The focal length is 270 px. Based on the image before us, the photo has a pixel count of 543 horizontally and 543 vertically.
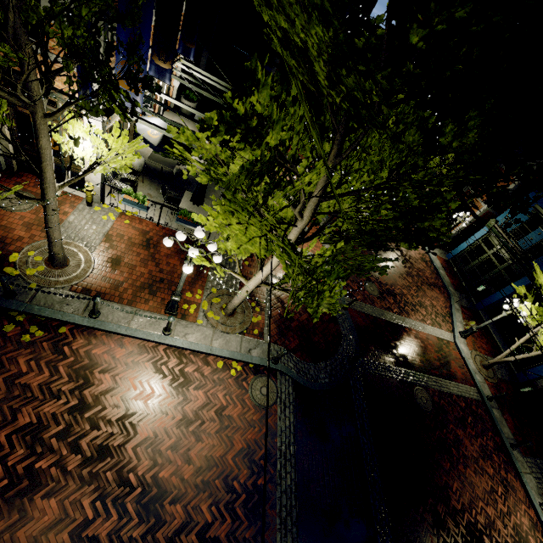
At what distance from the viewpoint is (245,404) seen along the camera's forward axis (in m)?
8.20

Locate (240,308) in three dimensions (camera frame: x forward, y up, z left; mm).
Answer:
(10078, -1370, 1150)

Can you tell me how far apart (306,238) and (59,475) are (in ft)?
23.8

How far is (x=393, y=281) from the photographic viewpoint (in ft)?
54.4

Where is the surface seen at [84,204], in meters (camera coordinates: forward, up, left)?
(9.81, 2.41, 6.76)

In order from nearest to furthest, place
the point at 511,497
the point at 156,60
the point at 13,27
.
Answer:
1. the point at 13,27
2. the point at 156,60
3. the point at 511,497

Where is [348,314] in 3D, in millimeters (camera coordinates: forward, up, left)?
(12609, -1990, -3566)

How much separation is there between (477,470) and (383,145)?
41.9 ft

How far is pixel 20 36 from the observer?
425cm

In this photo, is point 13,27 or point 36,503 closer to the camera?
point 13,27

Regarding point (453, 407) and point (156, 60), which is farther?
point (453, 407)

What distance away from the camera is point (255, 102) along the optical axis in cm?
247

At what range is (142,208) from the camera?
9.91 m

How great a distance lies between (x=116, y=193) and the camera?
985 cm

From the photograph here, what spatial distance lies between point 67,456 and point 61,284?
4.42 m

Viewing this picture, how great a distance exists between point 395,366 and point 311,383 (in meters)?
4.81

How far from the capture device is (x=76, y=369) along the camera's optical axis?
6871mm

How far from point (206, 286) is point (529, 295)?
16.6 meters

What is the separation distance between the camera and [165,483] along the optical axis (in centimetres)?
630

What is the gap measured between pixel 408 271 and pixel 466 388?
7512 millimetres

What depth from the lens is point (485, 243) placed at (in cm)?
2033

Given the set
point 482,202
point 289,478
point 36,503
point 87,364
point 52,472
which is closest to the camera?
point 36,503

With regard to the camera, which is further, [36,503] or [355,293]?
[355,293]
